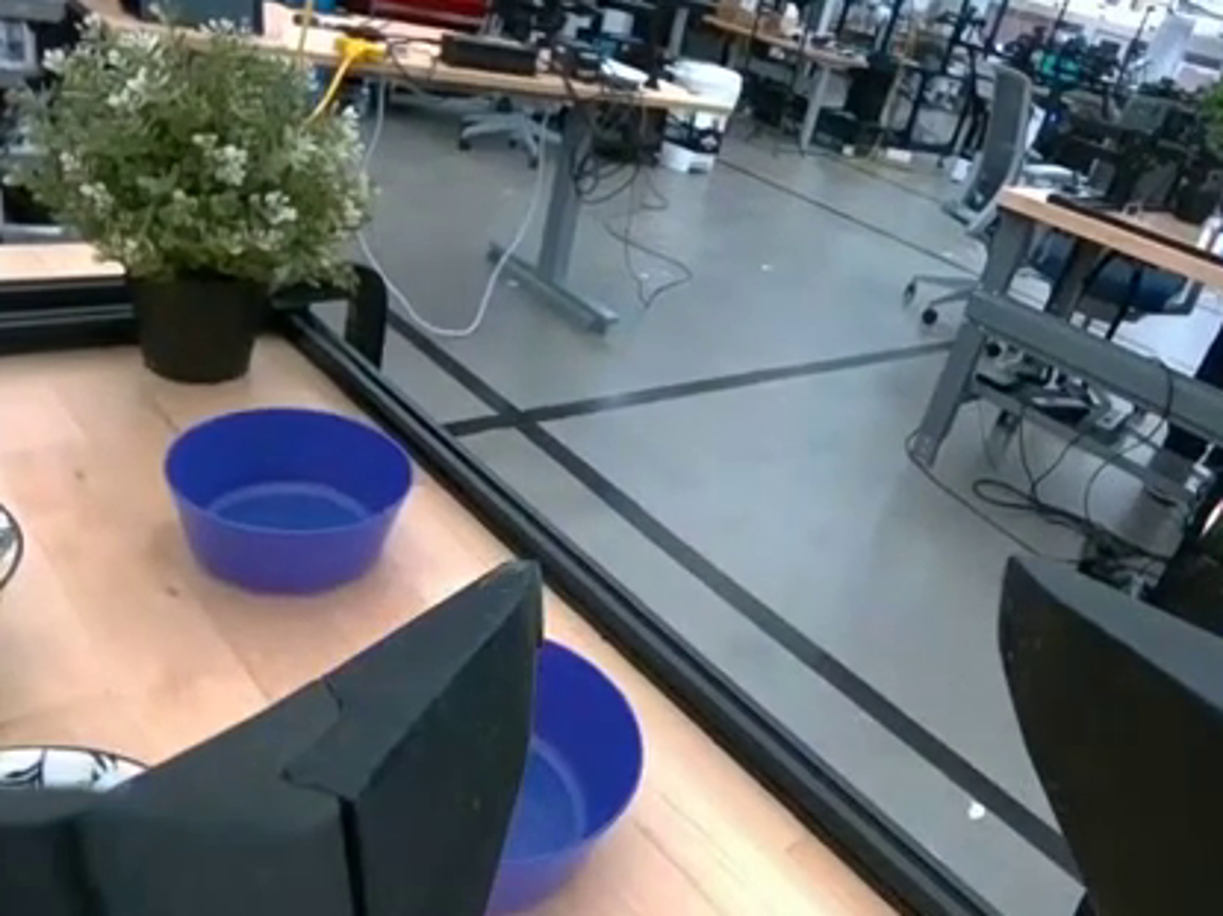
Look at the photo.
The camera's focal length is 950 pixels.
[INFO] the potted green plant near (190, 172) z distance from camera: 51.9 centimeters
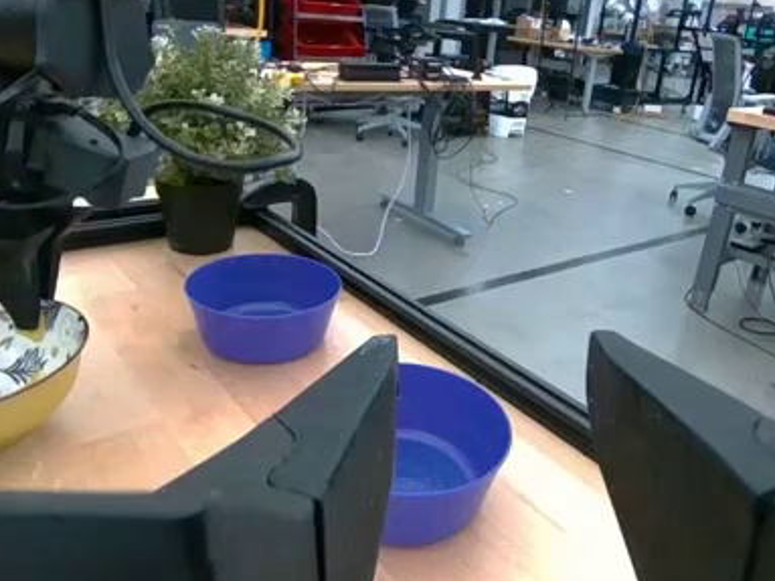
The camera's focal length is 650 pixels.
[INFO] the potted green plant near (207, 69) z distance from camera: 58.6 centimeters
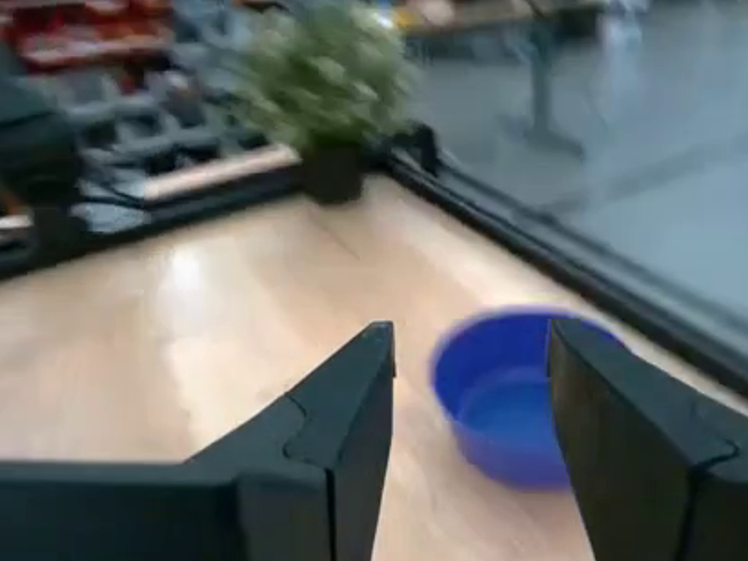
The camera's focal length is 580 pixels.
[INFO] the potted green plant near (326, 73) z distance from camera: 55.7 centimeters
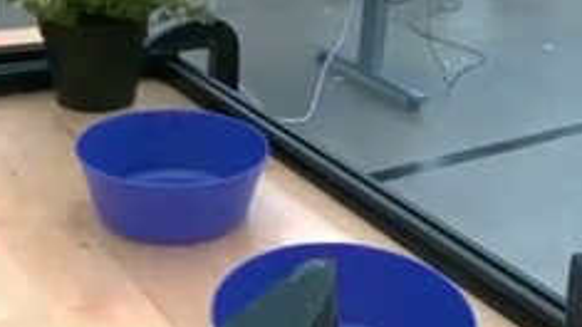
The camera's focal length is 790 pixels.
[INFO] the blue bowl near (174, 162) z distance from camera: 55.9 centimeters
